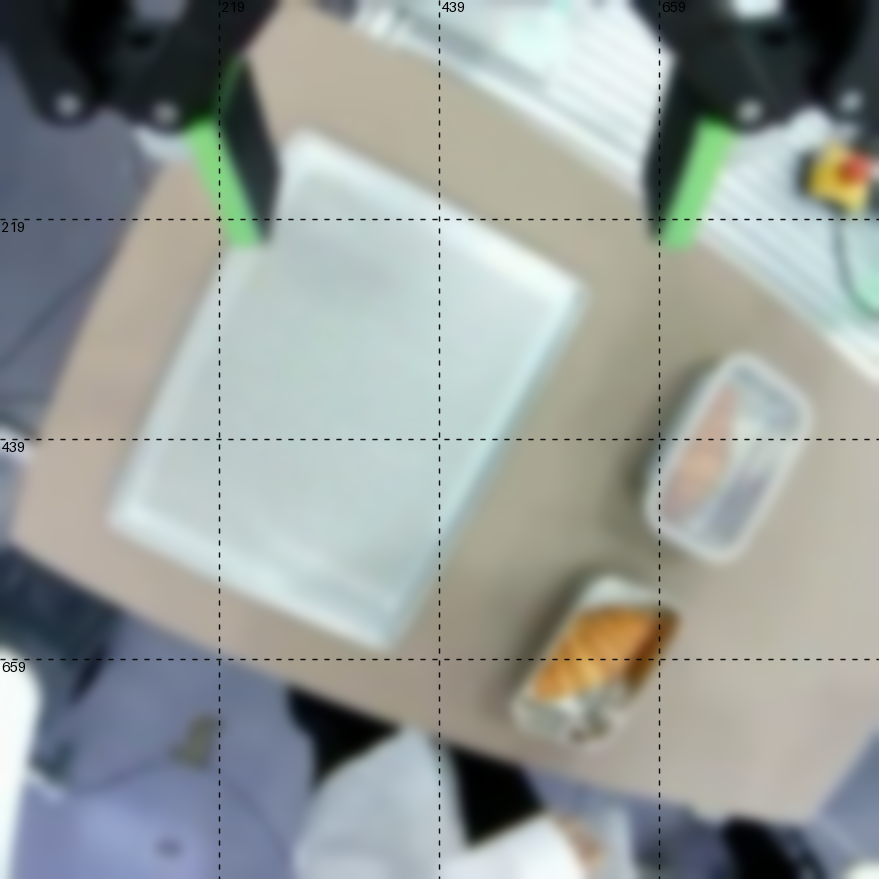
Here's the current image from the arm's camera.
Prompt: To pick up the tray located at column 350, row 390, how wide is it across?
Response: 0.31 metres.

